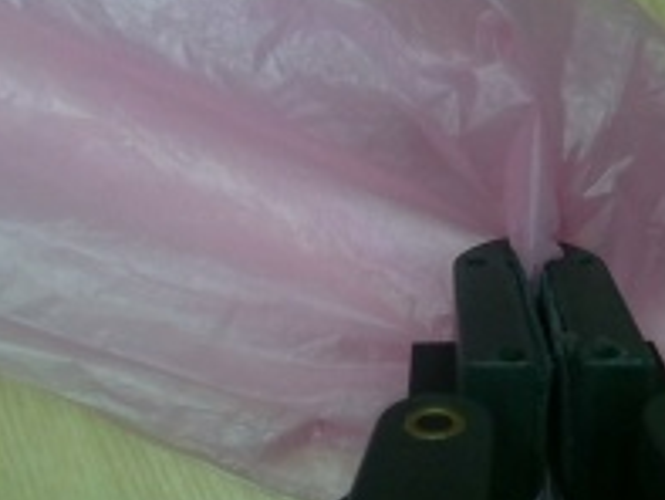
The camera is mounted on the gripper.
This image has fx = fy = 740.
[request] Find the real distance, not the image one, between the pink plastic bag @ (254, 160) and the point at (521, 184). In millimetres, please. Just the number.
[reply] 35
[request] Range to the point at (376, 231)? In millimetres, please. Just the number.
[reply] 96
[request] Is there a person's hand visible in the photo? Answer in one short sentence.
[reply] No, there is no hand in view.
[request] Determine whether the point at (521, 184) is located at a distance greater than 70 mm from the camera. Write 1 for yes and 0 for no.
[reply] 1
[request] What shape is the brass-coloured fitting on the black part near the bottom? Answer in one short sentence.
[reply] It is a round ring with a hole in the middle.
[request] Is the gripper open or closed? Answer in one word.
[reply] Closed
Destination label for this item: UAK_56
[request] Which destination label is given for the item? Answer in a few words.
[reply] UAK_56
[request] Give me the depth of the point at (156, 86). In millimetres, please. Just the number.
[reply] 106
